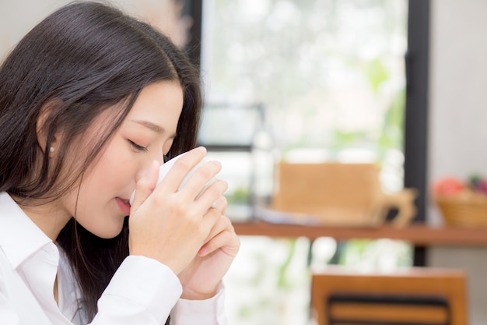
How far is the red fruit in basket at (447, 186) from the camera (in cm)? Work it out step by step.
Edges: (433, 189), (465, 184)
Actual size ≈ 12.2 cm
Size in pixels = √((465 - 433)² + (189 - 184)²) = 32 px
Focal length ≈ 700 px
Depth = focal length × actual size / size in pixels = 700 × 12.2 / 32 = 266.9 cm
